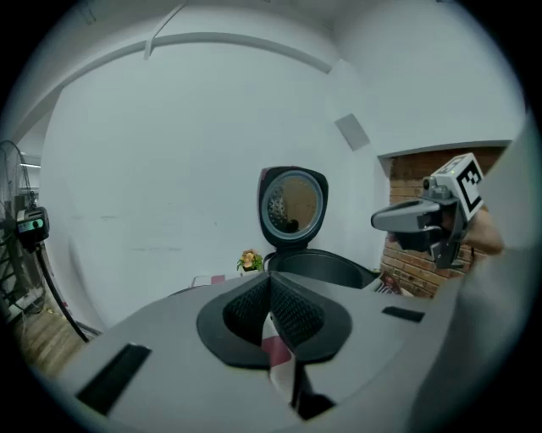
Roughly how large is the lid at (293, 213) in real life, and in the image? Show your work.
Physical span ≈ 26.2 cm
Endpoints: (293, 167), (293, 246)
Span in the image = 246 − 167 = 79 px
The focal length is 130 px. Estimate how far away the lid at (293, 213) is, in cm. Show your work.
Depth = focal length × physical span ÷ span in the image = 130 × 26.2 ÷ 79 = 43.1 cm
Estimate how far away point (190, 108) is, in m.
0.417
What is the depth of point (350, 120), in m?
0.571
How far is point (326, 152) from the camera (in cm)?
66.2
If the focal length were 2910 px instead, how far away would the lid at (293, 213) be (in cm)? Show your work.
Depth = focal length × physical span ÷ span in the image = 2910 × 26.2 ÷ 79 = 965.1 cm
